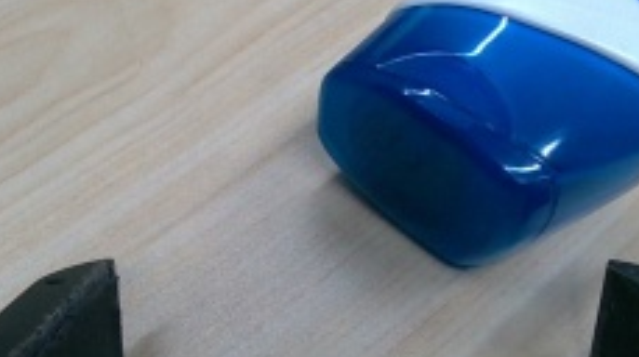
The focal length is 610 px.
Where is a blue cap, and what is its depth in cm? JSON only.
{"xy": [489, 126], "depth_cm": 9.1}
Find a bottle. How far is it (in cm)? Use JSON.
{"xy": [537, 82], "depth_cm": 9.3}
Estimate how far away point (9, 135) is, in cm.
13.2
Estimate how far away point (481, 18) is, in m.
0.097
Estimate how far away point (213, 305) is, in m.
0.113
